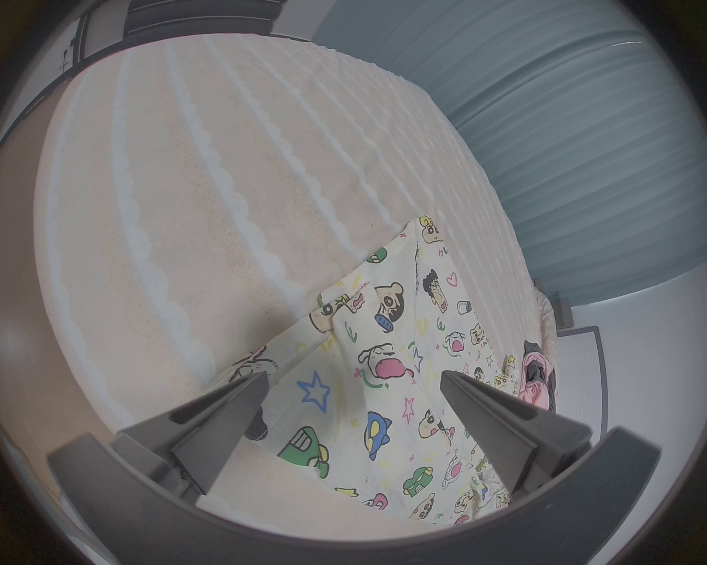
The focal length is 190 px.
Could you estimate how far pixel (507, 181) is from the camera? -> approx. 97.3 cm
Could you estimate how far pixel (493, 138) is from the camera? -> approx. 86.7 cm
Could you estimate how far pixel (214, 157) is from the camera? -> approx. 12.6 cm
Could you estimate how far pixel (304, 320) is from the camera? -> approx. 13.2 cm
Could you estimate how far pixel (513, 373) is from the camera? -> approx. 32.8 cm
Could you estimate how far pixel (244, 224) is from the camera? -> approx. 13.3 cm
